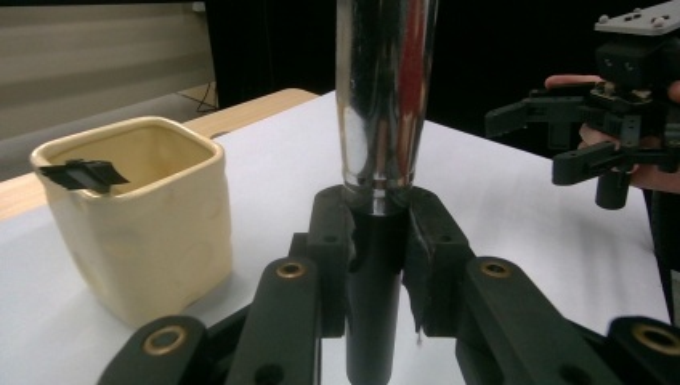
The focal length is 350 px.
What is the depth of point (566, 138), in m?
0.316
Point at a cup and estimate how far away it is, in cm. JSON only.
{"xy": [145, 231], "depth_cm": 17.9}
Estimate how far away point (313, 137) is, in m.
0.484
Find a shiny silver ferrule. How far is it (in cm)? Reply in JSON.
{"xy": [385, 28], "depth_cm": 6.8}
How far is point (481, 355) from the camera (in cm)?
5.7
